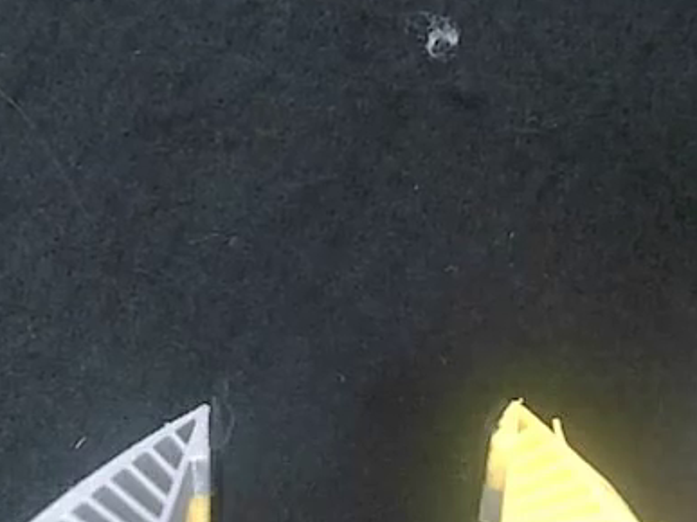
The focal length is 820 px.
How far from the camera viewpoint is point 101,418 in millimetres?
179

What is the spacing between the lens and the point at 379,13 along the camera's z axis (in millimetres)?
185

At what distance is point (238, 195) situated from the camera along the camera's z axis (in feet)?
0.599

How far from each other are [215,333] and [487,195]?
0.227 ft

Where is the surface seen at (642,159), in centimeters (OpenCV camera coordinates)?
(6.7, -2.3, 19.4)

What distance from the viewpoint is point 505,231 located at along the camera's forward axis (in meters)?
0.190

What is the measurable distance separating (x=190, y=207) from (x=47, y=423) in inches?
2.27

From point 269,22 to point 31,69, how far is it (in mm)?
52

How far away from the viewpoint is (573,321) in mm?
193

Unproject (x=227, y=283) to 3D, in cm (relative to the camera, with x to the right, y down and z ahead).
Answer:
(-2.7, 0.5, 18.3)

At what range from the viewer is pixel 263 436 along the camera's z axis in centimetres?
18.4

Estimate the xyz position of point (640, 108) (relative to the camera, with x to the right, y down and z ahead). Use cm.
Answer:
(6.6, -3.4, 19.3)

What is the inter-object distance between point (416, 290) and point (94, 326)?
0.239 feet

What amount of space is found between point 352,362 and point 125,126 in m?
0.073

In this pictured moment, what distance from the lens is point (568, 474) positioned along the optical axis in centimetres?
11.5

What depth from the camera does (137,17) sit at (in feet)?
0.585

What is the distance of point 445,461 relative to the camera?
190mm
